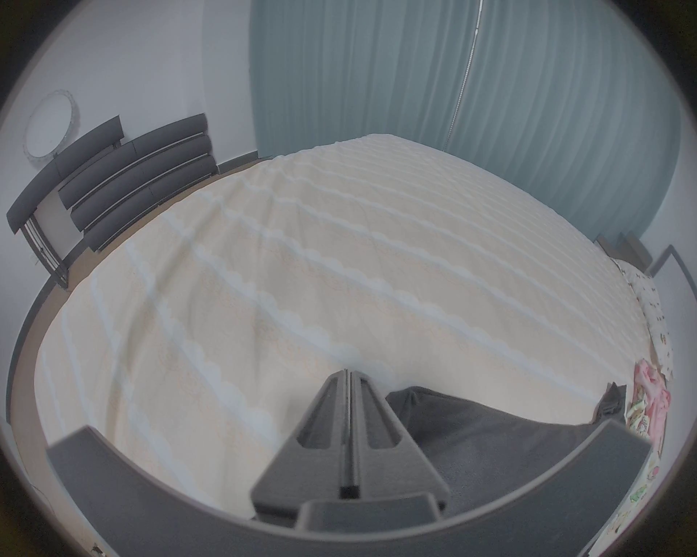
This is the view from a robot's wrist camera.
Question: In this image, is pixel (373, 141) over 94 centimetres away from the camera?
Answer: No.

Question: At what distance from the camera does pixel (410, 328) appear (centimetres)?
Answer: Looks like 16.4 centimetres.

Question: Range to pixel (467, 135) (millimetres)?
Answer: It's roughly 825 millimetres from the lens.

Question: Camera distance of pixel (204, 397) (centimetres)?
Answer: It's roughly 10.7 centimetres from the lens.

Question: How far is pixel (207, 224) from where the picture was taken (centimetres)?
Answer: 22.7 centimetres or so.

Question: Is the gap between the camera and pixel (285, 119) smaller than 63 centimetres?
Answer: No.

